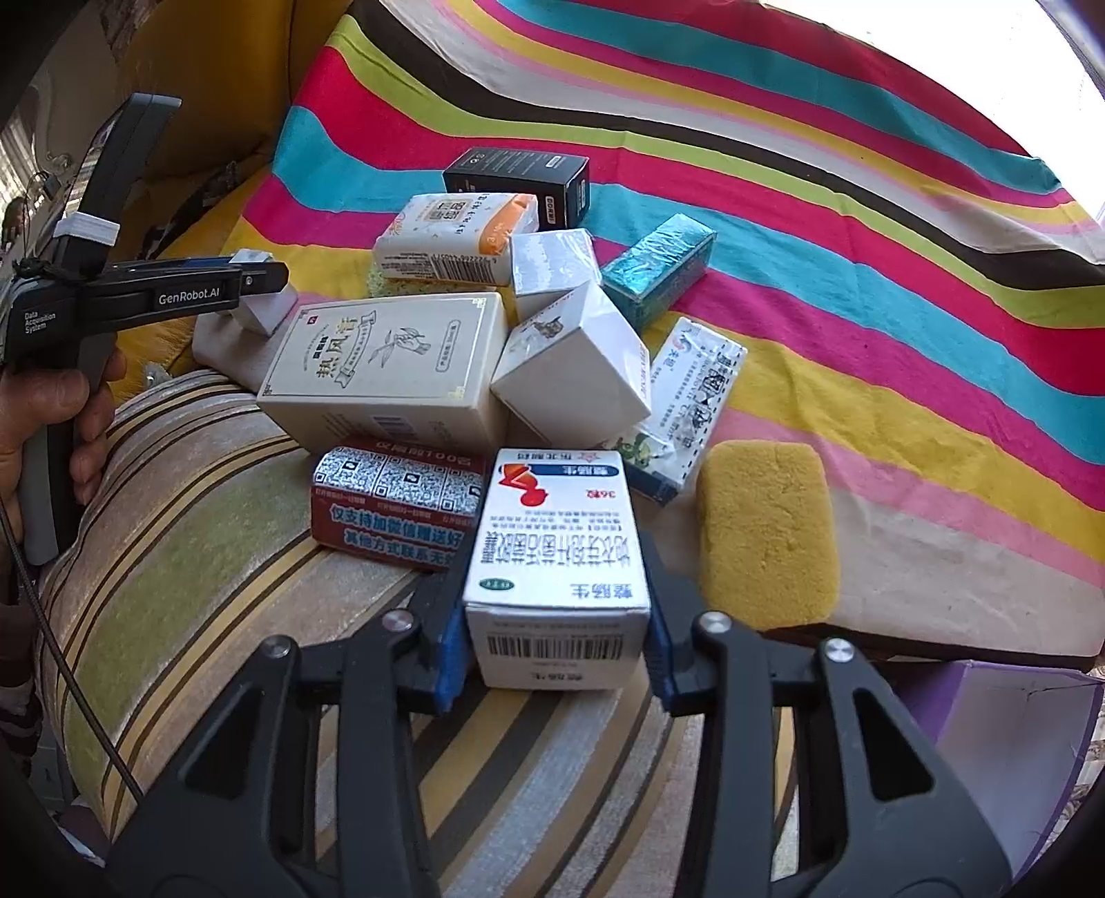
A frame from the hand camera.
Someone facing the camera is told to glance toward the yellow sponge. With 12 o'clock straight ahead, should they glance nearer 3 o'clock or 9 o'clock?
9 o'clock.
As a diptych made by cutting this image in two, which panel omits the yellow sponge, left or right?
Left.
